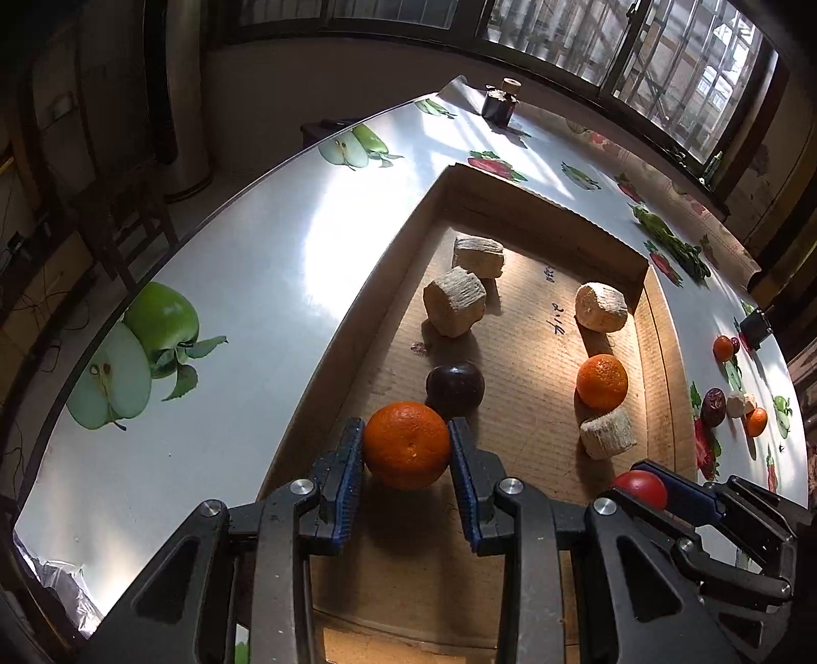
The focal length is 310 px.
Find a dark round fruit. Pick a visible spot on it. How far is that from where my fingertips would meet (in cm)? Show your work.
Where the fingertips would meet: pixel (406, 426), depth ~ 13.1 cm
Dark round fruit: pixel (455, 388), depth ~ 13.4 cm
Forward = object depth - fingertip depth = 13.4 - 13.1 = 0.3 cm
Right of the fingertips ~ 2.1 cm
Down from the fingertips ~ -1.6 cm
Total distance = sqrt(forward**2 + right**2 + down**2) = sqrt(0.3**2 + 2.1**2 + (-1.6)**2) = 2.7 cm
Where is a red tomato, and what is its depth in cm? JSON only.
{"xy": [642, 485], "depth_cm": 10.0}
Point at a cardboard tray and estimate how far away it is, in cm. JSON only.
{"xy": [407, 577], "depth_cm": 10.4}
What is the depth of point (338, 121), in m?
0.941
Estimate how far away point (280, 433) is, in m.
0.127
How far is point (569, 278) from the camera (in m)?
0.224
